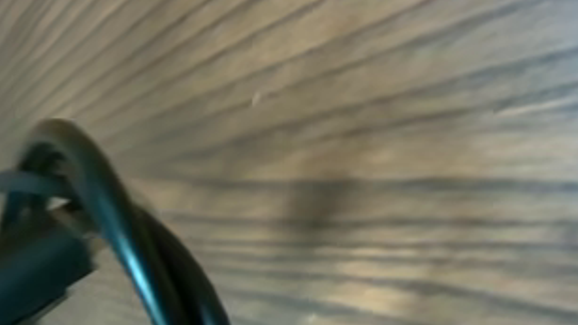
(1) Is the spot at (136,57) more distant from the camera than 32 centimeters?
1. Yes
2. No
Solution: 2
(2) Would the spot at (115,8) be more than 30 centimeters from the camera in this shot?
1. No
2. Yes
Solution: 1
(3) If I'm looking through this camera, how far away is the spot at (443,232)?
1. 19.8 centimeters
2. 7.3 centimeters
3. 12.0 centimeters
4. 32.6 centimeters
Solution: 3
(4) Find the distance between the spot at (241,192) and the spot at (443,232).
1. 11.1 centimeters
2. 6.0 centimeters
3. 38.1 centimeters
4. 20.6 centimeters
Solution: 2
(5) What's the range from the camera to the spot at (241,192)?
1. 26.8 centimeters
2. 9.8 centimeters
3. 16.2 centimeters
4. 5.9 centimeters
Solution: 3
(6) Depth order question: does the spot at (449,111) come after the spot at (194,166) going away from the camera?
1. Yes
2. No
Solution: 2
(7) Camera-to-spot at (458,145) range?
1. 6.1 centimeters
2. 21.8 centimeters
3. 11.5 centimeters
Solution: 3
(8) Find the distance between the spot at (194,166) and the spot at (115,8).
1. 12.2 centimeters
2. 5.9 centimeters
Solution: 2
